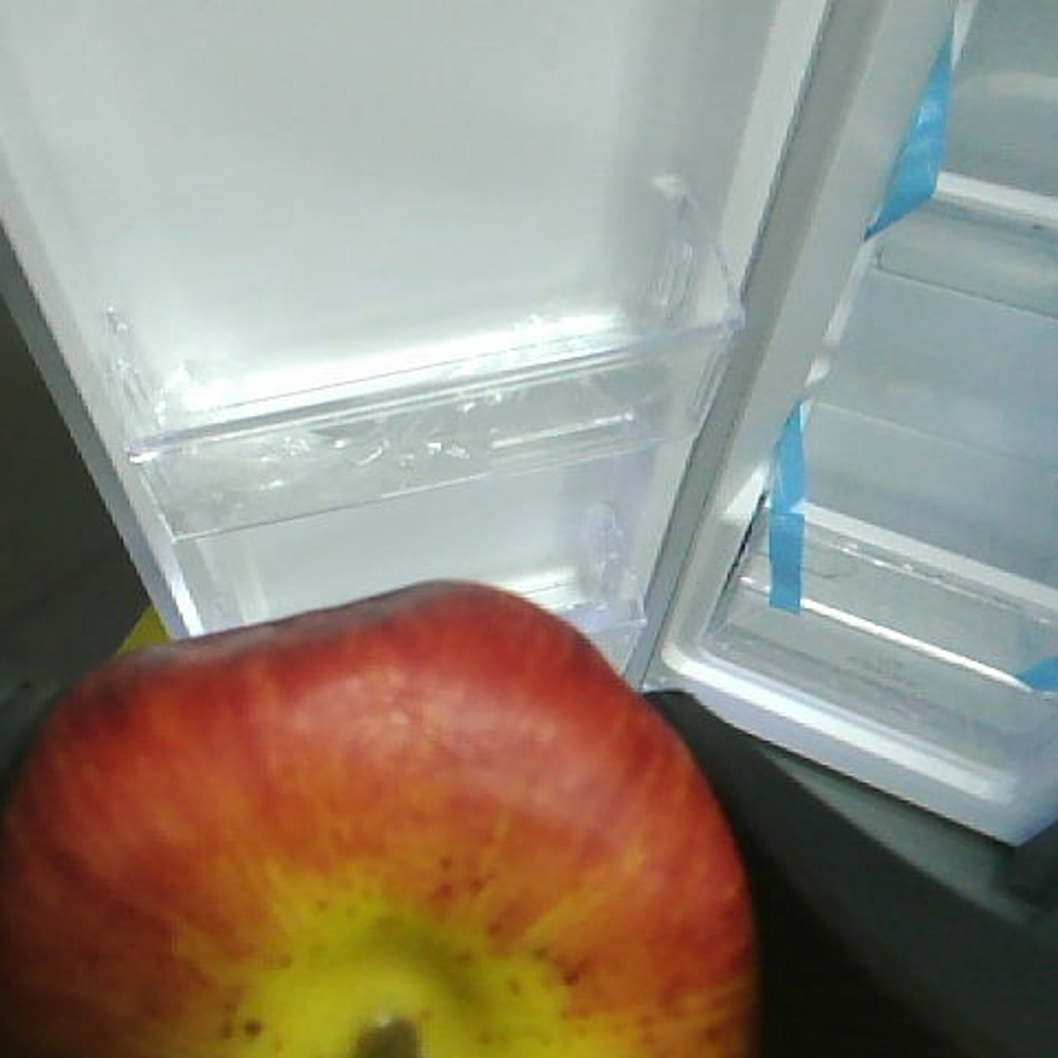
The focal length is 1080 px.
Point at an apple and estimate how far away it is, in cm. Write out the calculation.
Pixel: (391, 825)
Opposite edges: (5, 819), (724, 819)
Size in pixels = 724 - 5 = 719 px
Actual size: about 5.8 cm
Distance from the camera = focal length * actual size / size in pixels = 1080 * 5.8 / 719 = 8.7 cm
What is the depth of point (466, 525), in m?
0.72
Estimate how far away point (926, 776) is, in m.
1.00
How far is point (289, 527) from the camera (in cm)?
69.4
